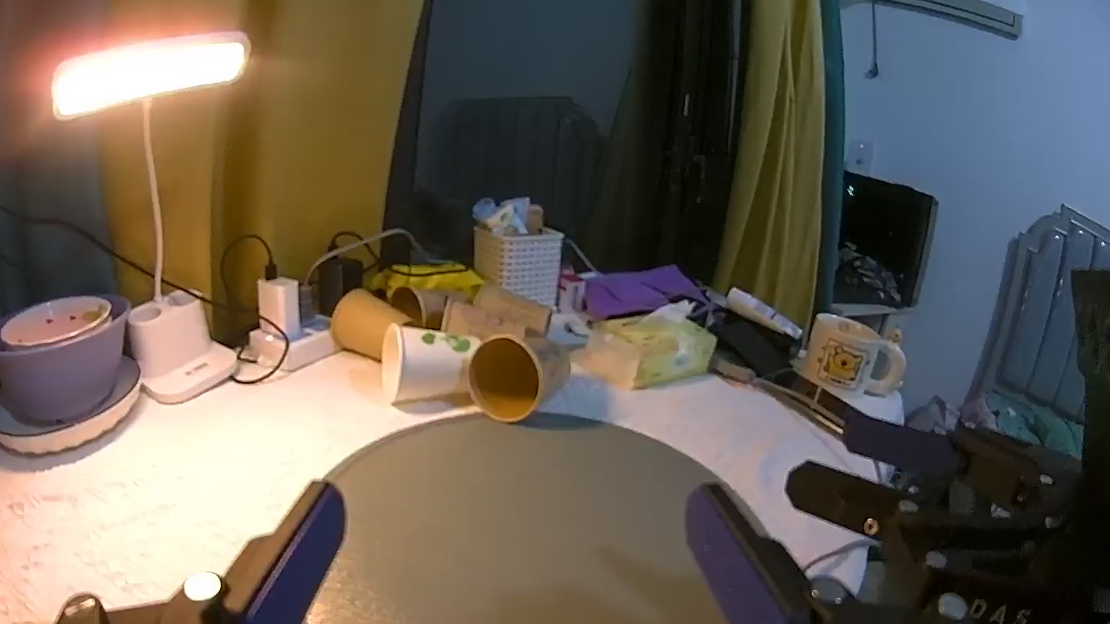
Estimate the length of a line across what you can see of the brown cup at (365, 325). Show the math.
Actual span ≈ 6.3 cm
Edge pixels: (350, 350), (381, 300)
Span in pixels = √((381 − 350)² + (350 − 300)²) = 59 px
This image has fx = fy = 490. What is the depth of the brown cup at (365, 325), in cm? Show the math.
Depth = focal length × actual span ÷ span in pixels = 490 × 6.3 ÷ 59 = 52.3 cm
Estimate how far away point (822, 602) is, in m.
0.065
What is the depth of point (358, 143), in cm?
50.2
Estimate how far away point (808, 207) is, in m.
1.040
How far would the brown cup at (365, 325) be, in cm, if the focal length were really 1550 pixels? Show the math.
Depth = focal length × actual span ÷ span in pixels = 1550 × 6.3 ÷ 59 = 165.5 cm
